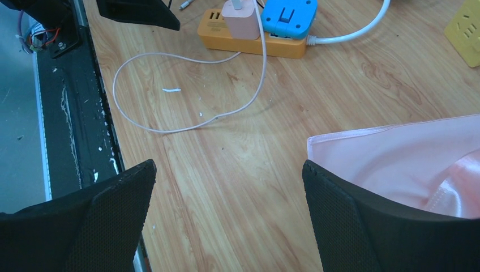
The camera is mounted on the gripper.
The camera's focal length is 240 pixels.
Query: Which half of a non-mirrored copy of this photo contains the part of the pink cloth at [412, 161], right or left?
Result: Right
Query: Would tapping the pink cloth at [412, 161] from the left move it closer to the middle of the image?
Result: No
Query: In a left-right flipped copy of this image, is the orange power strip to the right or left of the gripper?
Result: Left
